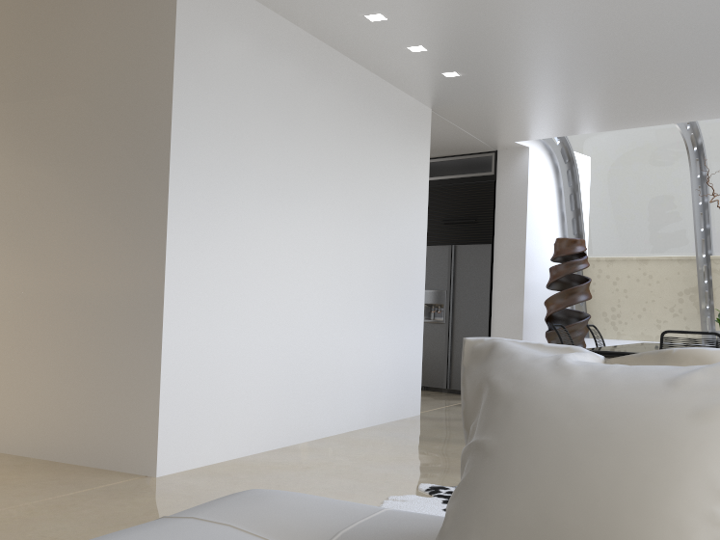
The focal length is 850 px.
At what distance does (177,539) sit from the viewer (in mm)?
1666

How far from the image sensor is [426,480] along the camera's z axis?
16.0 feet

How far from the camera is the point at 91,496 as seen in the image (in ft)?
13.5

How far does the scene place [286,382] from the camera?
5.86m

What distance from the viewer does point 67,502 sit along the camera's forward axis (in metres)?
3.96

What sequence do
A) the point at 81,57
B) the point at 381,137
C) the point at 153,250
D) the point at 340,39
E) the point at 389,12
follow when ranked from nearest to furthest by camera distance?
the point at 153,250, the point at 81,57, the point at 389,12, the point at 340,39, the point at 381,137

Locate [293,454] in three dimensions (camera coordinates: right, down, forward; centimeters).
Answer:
(-44, 121, 556)

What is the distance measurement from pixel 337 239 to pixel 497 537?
5.51 meters

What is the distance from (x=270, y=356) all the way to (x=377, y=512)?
3.73 m

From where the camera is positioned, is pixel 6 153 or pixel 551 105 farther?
pixel 551 105

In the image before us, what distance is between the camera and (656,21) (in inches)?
221

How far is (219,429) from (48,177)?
1832 millimetres

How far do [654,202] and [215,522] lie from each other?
355 inches

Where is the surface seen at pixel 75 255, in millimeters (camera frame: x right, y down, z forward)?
(-1670, -87, 4989)

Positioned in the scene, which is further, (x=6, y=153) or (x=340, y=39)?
(x=340, y=39)

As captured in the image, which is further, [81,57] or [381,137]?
[381,137]

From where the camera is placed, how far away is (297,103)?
19.5ft

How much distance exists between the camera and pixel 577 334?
904cm

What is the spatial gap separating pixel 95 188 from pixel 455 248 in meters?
6.08

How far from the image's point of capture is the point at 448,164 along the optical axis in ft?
36.6

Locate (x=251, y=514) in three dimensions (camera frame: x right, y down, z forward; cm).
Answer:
(-24, 55, 189)

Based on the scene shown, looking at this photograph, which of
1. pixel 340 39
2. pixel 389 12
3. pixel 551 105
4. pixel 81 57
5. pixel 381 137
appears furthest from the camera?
pixel 551 105

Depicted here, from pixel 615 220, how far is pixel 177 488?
24.1ft
